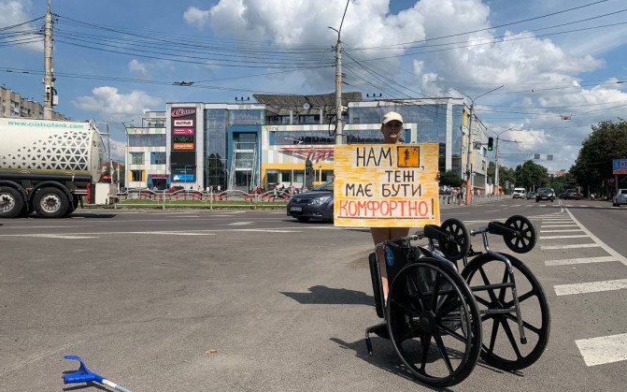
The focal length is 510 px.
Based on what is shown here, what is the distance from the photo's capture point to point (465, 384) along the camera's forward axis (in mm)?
3227

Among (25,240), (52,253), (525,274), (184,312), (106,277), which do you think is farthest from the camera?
(25,240)

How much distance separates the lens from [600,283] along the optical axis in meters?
6.79

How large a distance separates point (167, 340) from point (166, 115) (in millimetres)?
79480

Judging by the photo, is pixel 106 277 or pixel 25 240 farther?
pixel 25 240

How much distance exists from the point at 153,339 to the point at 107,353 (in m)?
0.43

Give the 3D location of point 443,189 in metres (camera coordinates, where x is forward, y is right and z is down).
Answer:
(53.80, 13.77, -0.70)

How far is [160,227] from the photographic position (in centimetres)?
1363

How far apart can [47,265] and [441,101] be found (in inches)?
2727

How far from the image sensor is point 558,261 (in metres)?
8.72

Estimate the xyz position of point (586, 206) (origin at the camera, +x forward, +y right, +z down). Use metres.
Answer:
(44.42, 23.82, 0.90)

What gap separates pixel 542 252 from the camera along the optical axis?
392 inches

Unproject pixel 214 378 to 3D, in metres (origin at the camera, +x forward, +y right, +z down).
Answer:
(3.27, -0.64, 1.18)

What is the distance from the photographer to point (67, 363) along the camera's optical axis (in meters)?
3.53

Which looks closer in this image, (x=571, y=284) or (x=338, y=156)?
(x=338, y=156)

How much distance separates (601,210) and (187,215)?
28.1m

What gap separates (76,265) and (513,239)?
6.18 m

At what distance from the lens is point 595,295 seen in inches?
237

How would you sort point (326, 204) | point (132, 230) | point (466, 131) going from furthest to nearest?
point (466, 131)
point (326, 204)
point (132, 230)

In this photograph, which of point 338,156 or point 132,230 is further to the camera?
point 132,230

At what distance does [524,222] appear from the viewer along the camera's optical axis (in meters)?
3.52

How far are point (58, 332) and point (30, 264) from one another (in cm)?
367

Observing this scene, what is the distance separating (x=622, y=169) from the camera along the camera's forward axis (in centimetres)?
7325
